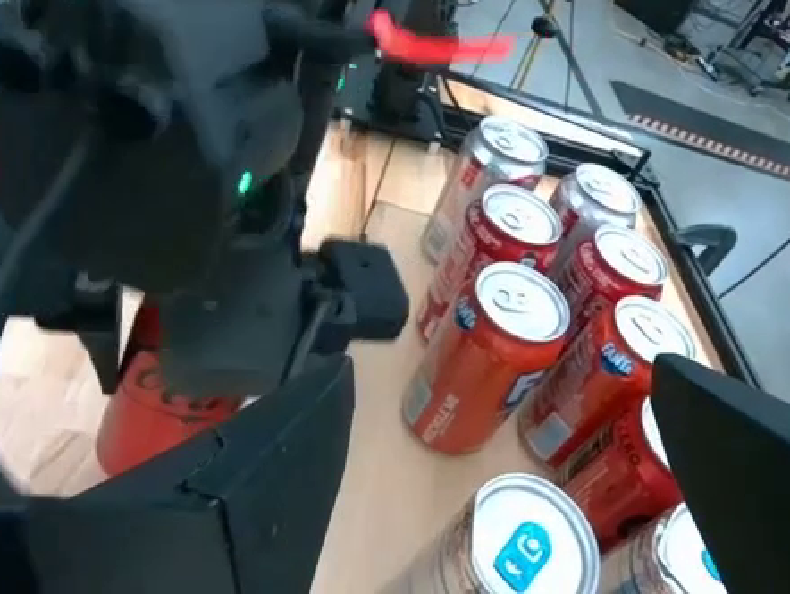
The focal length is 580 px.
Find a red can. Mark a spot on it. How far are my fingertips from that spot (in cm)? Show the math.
Where the fingertips would meet: at (511, 375), depth ≈ 10.9 cm
Red can: at (497, 344), depth ≈ 29.3 cm
Ahead = object depth - fingertip depth = 29.3 - 10.9 = 18.4 cm
Right of the fingertips ≈ 1.1 cm
Down from the fingertips ≈ 1.6 cm
Total distance = √(ahead² + right² + down²) = √(18.4² + 1.1² + 1.6²) = 18.5 cm
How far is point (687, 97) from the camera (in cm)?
365.1
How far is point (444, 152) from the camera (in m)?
0.69
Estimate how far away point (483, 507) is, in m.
0.21
